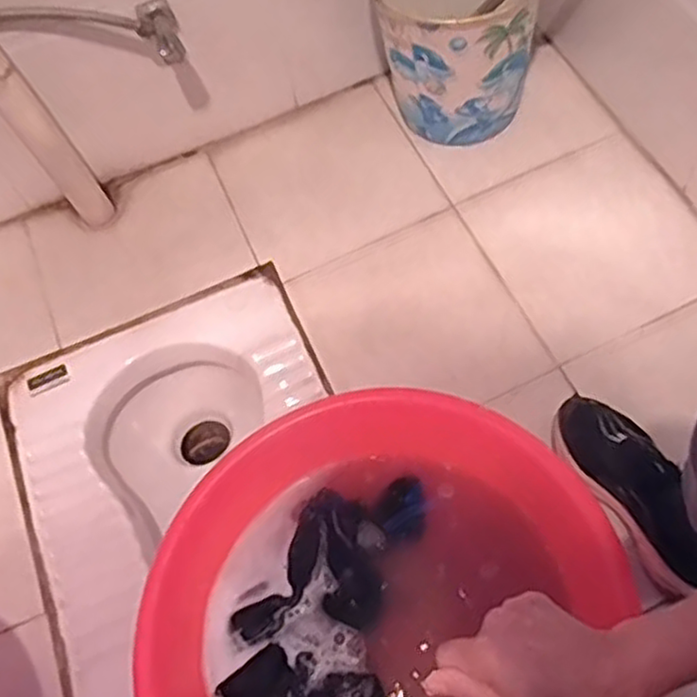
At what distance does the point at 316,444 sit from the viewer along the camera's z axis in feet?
2.759

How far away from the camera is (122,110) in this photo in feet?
3.679

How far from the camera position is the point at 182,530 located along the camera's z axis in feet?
2.591

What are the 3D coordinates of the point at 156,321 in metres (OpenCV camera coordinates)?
(-0.284, -0.041, 1.099)

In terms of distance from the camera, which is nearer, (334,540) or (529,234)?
(334,540)

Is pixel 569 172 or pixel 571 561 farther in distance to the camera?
pixel 569 172

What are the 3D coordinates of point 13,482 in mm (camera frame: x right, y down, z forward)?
(-441, 176, 999)

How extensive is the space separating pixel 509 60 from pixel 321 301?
448 mm

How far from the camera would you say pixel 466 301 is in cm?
104.3

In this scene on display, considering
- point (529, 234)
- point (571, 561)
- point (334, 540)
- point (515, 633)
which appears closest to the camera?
point (515, 633)

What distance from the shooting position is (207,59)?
111.0cm

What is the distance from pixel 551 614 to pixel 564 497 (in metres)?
0.288

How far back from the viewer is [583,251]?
1.045m

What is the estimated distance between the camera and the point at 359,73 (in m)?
1.255

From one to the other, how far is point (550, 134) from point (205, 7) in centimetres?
56.9

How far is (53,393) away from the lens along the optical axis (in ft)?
3.499

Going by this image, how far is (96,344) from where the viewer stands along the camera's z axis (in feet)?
3.604

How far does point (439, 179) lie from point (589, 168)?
0.787ft

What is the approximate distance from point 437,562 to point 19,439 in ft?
1.984

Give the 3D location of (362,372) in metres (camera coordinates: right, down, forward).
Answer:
(0.020, 0.033, 1.003)

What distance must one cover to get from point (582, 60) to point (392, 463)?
776mm

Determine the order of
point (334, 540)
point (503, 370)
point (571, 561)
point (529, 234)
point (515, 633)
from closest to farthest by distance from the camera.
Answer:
1. point (515, 633)
2. point (571, 561)
3. point (334, 540)
4. point (503, 370)
5. point (529, 234)
